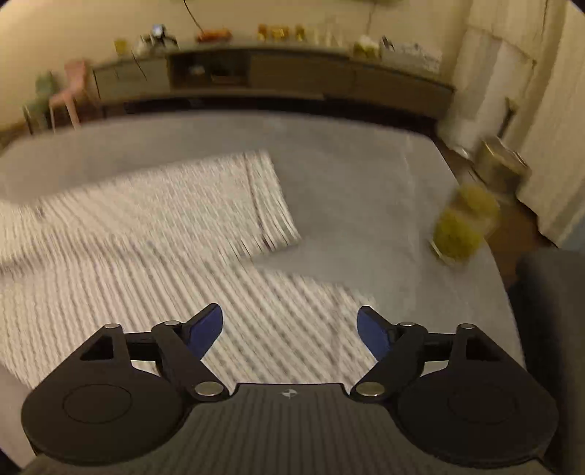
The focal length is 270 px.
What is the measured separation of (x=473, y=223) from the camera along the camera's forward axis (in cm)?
28.6

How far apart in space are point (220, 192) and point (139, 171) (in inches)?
6.66

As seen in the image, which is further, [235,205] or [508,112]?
[508,112]

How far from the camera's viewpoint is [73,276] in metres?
0.280

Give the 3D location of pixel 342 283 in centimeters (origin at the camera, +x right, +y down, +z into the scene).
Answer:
(5.7, 4.3, 31.4)

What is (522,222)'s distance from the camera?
1183 millimetres

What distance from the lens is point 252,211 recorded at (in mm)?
371

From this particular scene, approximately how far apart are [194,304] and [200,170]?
238mm

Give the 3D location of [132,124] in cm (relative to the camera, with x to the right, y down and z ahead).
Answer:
(-38.4, -29.1, 52.1)

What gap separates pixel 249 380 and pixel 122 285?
7.49 inches

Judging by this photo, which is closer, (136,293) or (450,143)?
(136,293)

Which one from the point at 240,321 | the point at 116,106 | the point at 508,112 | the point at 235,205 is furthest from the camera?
the point at 116,106

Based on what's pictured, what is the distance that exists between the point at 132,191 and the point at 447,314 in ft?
1.616

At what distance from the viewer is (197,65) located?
4.439 feet

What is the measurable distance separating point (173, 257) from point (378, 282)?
0.832 ft

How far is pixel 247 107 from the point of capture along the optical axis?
1.466 m

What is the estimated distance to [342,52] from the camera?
118.2 cm

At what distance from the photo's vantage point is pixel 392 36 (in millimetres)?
1246

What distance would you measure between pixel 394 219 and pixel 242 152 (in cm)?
28.0

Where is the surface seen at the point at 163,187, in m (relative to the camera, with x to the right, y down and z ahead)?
(-0.204, -0.092, 0.386)

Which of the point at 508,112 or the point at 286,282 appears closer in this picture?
the point at 286,282

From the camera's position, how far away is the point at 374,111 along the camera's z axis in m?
1.437

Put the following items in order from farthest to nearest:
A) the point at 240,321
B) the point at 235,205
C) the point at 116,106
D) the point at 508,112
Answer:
the point at 116,106, the point at 508,112, the point at 235,205, the point at 240,321
